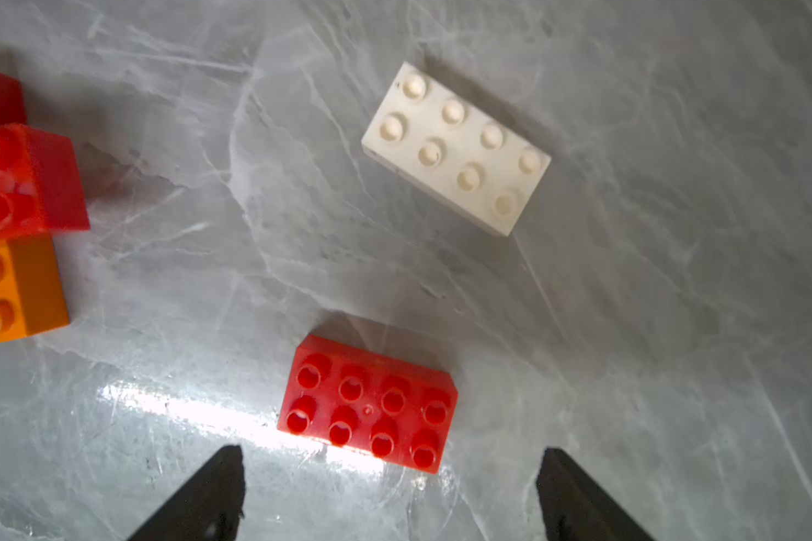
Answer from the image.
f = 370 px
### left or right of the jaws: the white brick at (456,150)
right

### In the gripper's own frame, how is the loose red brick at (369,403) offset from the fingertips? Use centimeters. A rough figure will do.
1 to the left, then 2 down, then 4 forward

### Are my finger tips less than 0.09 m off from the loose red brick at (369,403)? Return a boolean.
true

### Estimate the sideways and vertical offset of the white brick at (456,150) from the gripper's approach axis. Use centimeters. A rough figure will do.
2 to the right, then 6 up

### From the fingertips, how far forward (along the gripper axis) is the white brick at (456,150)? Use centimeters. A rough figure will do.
7

